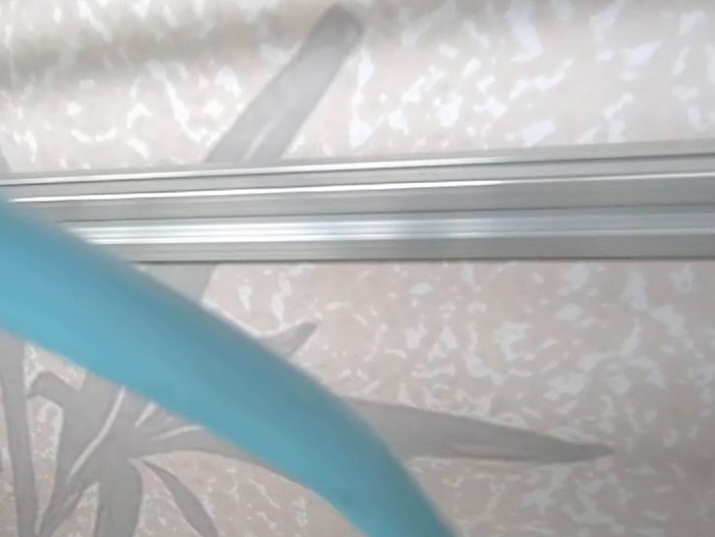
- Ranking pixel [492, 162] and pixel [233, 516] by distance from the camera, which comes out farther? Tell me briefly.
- Pixel [233, 516] is further away.
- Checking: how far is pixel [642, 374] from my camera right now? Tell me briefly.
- About 33.6 cm from the camera.
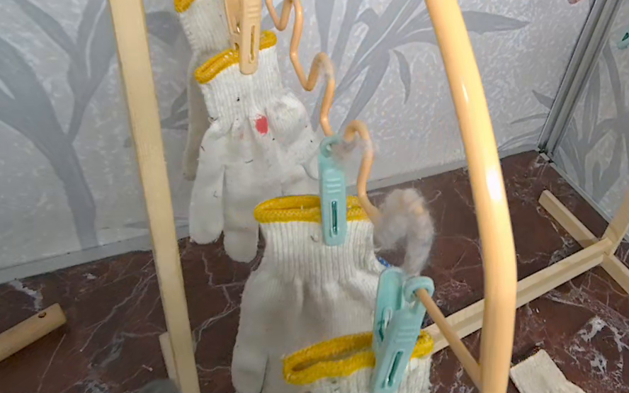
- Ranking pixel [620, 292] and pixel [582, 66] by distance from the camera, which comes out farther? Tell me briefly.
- Pixel [582, 66] is further away.
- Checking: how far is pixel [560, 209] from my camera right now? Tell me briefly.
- About 74.2 cm from the camera.
